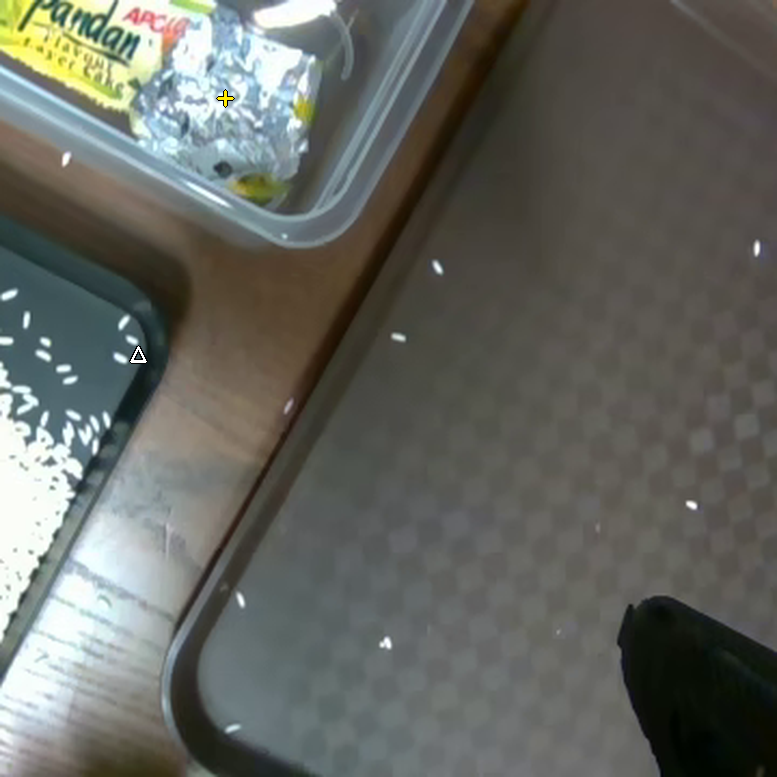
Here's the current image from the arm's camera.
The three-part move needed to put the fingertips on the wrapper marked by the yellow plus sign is 27 millimetres to the left, 55 millimetres up and 223 millimetres forward.
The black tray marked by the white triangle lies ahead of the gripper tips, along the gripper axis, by 193 millimetres.
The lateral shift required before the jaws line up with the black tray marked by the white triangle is 64 millimetres to the left.
